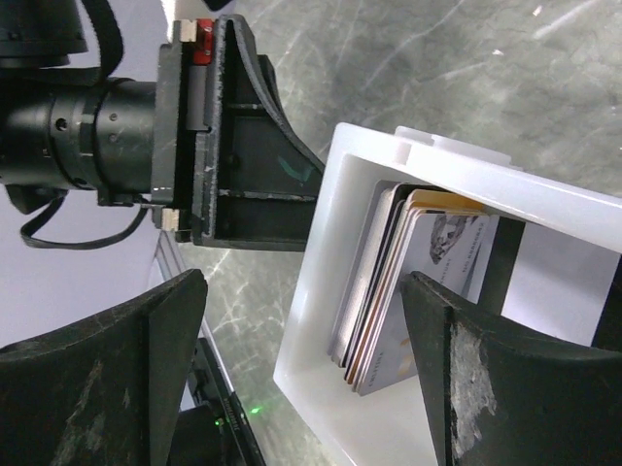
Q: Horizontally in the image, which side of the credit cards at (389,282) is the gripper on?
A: left
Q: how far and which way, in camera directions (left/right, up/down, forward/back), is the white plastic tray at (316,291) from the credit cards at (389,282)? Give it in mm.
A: 26 left, 6 down and 14 forward
